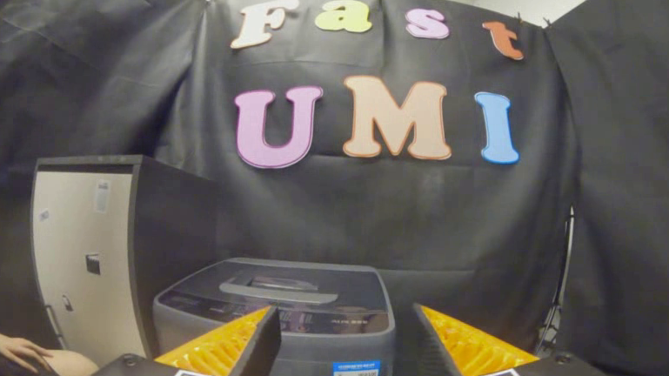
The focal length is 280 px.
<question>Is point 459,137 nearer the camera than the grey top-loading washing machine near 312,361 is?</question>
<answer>no</answer>
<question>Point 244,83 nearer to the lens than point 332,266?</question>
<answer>no</answer>
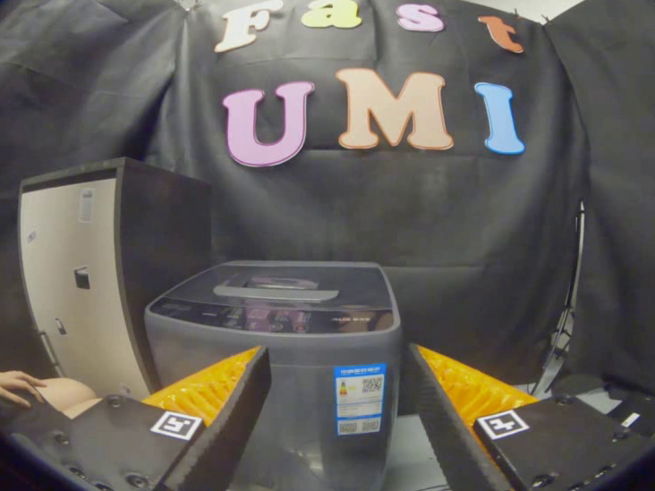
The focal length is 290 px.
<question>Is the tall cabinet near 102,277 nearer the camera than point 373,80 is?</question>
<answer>yes</answer>
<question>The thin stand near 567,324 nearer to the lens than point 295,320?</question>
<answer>no</answer>
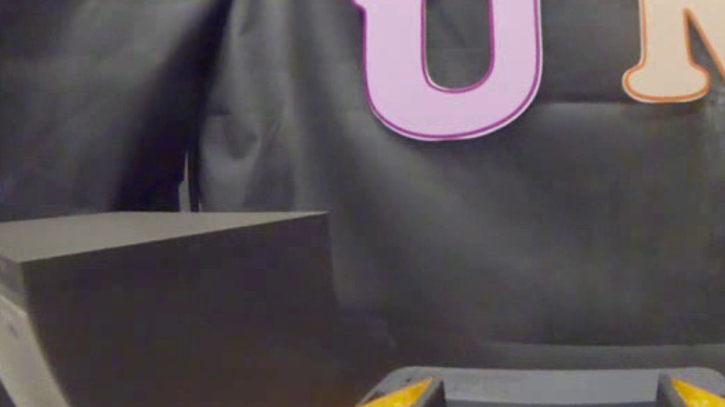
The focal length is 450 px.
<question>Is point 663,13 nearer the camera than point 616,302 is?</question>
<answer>yes</answer>
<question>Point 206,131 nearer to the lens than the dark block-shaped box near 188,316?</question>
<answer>no</answer>
